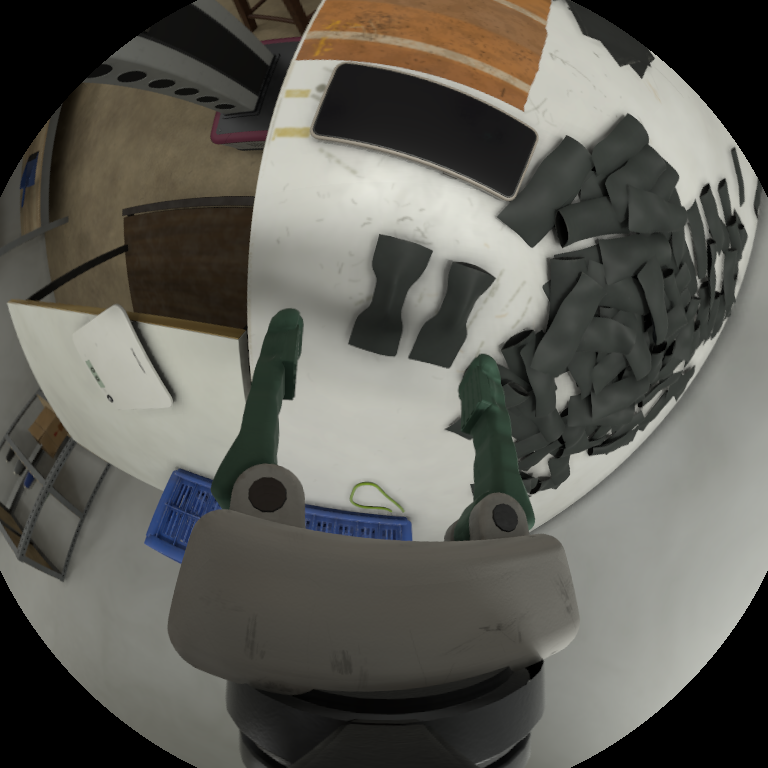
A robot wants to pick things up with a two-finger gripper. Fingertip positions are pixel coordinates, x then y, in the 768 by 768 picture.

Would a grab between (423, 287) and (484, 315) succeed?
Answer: Yes

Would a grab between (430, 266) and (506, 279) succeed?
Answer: Yes

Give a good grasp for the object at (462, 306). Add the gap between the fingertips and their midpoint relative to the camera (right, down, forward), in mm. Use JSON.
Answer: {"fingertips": [[430, 294], [478, 313]], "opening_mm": 48, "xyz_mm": [63, -70, 213]}

